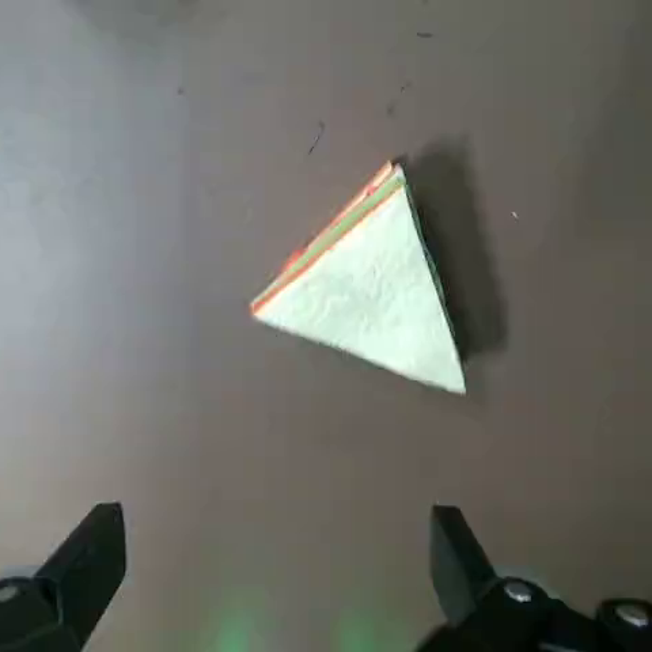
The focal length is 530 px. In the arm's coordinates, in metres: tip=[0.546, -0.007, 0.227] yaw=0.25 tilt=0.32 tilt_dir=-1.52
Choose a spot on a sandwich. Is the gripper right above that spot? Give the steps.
Sandwich: pixel (363, 285)
Going straight down, the gripper lands at: (315, 298)
Offset right in the picture ≈ 0.029 m
Offset up in the picture ≈ 0.007 m
Picture right, in the arm's axes = (cos(yaw), sin(yaw)) = (cos(0.25), sin(0.25)) = (0.969, 0.247)
Picture up, in the arm's axes = (-sin(yaw), cos(yaw)) = (-0.247, 0.969)
Move = offset right × picture right + offset up × picture up = 0.029 × (0.969, 0.247) + 0.007 × (-0.247, 0.969) = (0.026, 0.014) m
New position = tip + move = (0.546, -0.007) + (0.026, 0.014) = (0.572, 0.007) m
Distance to move = √(0.026² + 0.014²) = 0.030 m
Lined up (within 0.02 m)? 0.030 ≥ 0.02, so no
